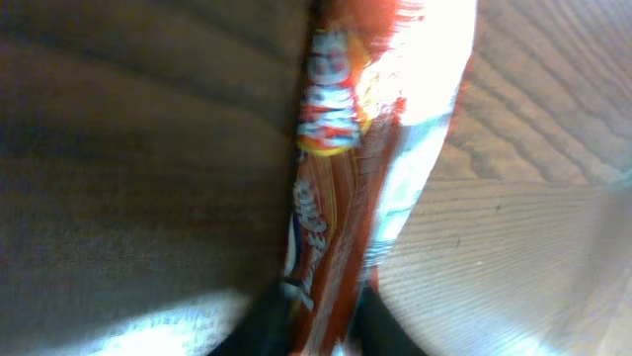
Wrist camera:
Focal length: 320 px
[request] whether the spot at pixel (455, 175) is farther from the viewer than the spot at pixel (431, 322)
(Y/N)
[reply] N.
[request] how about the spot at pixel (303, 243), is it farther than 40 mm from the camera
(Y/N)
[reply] Y.
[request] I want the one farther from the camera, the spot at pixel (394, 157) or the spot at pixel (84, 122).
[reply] The spot at pixel (394, 157).
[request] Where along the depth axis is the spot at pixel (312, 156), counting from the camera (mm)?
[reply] About 84 mm.
